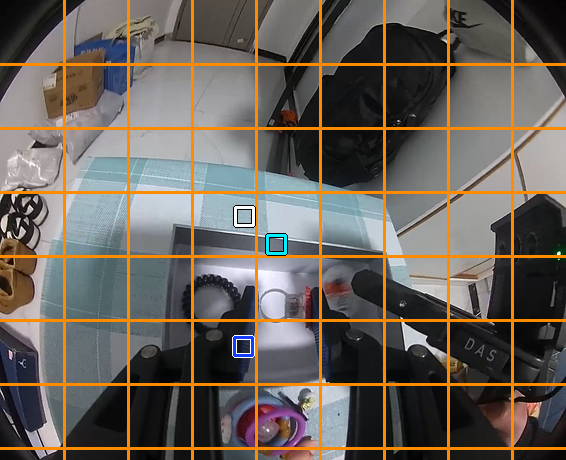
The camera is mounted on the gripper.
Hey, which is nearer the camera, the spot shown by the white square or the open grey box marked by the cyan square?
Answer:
Going with the open grey box marked by the cyan square.
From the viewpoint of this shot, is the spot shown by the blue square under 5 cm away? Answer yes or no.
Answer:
no
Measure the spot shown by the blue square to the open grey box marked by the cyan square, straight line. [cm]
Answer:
About 9.2 cm.
